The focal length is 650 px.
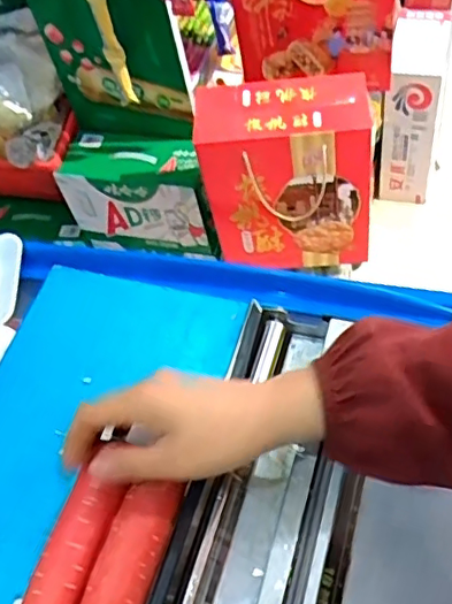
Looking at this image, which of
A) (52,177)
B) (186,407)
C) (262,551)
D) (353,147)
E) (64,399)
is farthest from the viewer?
(52,177)

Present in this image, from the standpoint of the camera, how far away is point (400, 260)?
187.3cm

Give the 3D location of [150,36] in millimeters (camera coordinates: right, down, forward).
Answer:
(-142, -513, 1313)

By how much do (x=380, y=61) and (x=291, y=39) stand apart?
194 millimetres

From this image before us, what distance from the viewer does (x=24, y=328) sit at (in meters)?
0.526

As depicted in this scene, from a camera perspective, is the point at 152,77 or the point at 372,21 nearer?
the point at 372,21

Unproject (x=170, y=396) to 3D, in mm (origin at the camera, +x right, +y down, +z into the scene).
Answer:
(-31, 54, 373)

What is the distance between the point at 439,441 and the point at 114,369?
0.824ft

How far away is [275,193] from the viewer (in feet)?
4.132

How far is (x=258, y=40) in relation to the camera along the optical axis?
1339 millimetres

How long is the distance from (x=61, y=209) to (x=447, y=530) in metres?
1.433

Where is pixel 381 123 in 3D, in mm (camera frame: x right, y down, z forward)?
(396, -451, 1635)

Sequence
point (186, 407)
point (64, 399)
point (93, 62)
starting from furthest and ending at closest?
point (93, 62) > point (64, 399) > point (186, 407)

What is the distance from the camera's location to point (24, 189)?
1.660 metres

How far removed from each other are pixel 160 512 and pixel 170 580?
42mm

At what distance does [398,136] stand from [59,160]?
843 mm

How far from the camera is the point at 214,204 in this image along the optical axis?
4.332ft

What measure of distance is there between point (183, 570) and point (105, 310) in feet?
0.704

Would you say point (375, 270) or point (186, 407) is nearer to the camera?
point (186, 407)

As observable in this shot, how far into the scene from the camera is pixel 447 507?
45.5 cm

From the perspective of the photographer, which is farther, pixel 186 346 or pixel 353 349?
pixel 186 346

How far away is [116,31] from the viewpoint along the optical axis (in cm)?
132.5

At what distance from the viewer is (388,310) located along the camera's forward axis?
687 millimetres
